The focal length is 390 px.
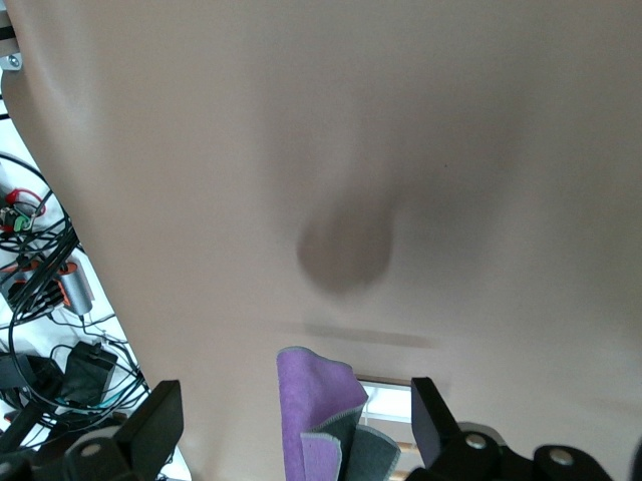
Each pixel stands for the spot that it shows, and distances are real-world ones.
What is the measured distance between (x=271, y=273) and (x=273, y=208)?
0.11 m

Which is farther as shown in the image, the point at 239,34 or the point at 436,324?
the point at 436,324

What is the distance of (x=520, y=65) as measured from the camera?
36.2 cm

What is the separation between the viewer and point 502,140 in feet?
1.33

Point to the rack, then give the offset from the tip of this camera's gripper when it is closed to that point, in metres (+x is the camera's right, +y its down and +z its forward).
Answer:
(389,403), offset (0.133, 0.239, 0.550)

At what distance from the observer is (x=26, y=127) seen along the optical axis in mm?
474

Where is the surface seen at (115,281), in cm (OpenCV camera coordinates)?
(-33.5, 6.3, 62.4)

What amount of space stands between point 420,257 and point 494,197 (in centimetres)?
11.8

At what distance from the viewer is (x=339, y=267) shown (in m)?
0.54

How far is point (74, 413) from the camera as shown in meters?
0.85

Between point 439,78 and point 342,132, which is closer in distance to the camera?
point 439,78

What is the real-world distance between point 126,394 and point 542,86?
2.928 ft

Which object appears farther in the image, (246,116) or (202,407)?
(202,407)

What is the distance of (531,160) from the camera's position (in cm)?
41.3

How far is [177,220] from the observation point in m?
0.53

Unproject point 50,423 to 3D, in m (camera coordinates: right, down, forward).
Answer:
(-0.611, 0.407, 0.862)

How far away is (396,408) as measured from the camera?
72.0 centimetres

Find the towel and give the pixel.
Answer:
[309, 407]

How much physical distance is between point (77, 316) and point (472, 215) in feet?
2.29
